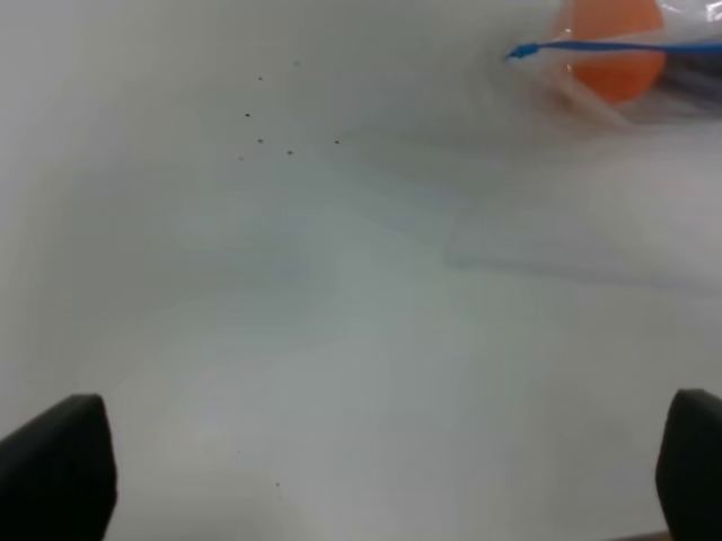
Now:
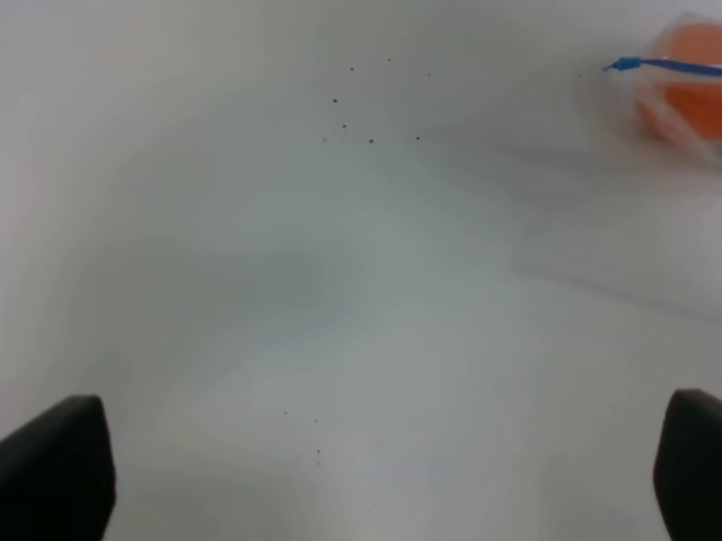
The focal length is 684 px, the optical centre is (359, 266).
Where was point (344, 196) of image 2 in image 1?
[264, 211]
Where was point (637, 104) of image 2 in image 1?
[547, 80]
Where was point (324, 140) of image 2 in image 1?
[236, 155]
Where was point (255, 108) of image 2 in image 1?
[161, 130]
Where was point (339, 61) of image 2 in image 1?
[242, 70]
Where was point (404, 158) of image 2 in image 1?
[321, 164]
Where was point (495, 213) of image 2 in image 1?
[419, 210]
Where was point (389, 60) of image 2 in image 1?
[294, 63]
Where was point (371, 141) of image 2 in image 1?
[286, 150]
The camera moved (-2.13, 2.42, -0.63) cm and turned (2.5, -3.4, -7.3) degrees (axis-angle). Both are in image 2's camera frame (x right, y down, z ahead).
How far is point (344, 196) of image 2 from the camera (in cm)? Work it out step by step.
Same point in image 1: (264, 211)
Lens distortion: small
Without the rotation = (264, 211) rotated by (-2.5, 3.4, 7.3) degrees = (311, 232)
Disparity in y = 232 - 196 = 36 px
Pixels from centre = 232 - 266 = -34 px
Depth = (focal length · move down - pixels from centre · move ahead) / disparity = (684 · 2.42 - (-34) · (-0.63)) / 36 = (1655.28 - 21.42) / 36 = 1633.86 / 36 = 45.4 cm
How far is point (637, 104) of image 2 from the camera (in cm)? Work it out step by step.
Same point in image 1: (547, 80)
Lens distortion: small
Without the rotation = (547, 80) rotated by (-2.5, 3.4, 7.3) degrees = (610, 136)
Disparity in y = 136 - 104 = 32 px
Pixels from centre = 136 - 266 = -130 px
Depth = (focal length · move down - pixels from centre · move ahead) / disparity = (684 · 2.42 - (-130) · (-0.63)) / 32 = (1655.28 - 81.9) / 32 = 1573.38 / 32 = 49.2 cm
